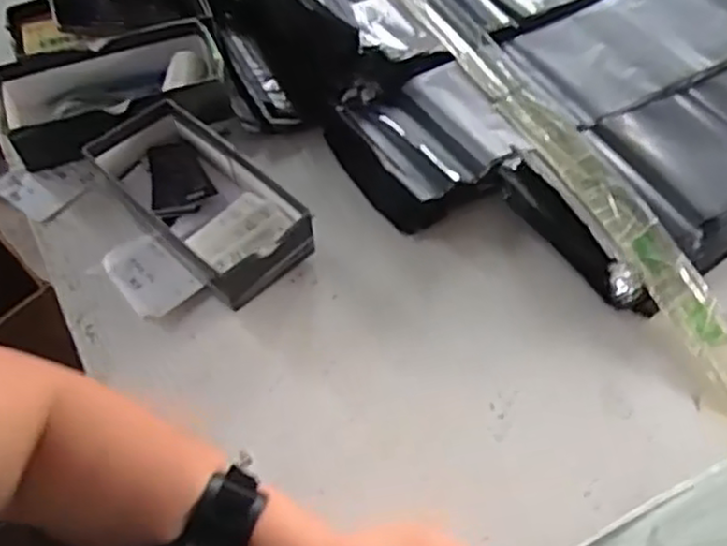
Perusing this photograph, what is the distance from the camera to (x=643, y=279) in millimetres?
636

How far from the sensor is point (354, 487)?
0.559 meters

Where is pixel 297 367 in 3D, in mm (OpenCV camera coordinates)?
(-57, 81, 622)

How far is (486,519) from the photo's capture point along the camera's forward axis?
546mm

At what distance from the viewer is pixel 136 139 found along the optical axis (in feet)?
2.478

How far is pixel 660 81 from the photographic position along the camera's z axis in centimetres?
77.6

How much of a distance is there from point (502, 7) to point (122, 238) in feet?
1.648

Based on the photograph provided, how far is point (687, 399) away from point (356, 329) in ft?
0.936

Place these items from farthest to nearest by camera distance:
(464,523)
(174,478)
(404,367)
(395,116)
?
(395,116), (404,367), (464,523), (174,478)

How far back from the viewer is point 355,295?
2.232ft

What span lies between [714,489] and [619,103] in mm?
418

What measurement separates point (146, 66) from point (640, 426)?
0.651 metres

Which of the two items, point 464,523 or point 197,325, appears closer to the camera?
point 464,523

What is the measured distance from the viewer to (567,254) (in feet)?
2.119

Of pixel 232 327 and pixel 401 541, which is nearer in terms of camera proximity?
pixel 401 541

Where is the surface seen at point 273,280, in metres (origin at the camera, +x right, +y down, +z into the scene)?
(-0.082, 0.007, 0.667)

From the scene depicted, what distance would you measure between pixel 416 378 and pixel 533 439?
0.109 metres

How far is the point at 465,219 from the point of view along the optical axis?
70.7 cm

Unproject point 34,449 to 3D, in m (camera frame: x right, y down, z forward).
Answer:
(-0.184, 0.099, 0.410)

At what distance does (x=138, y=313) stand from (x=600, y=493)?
1.390 ft

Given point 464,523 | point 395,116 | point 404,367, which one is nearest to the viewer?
point 464,523

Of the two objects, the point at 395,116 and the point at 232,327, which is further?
the point at 395,116

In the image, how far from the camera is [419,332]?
2.124ft
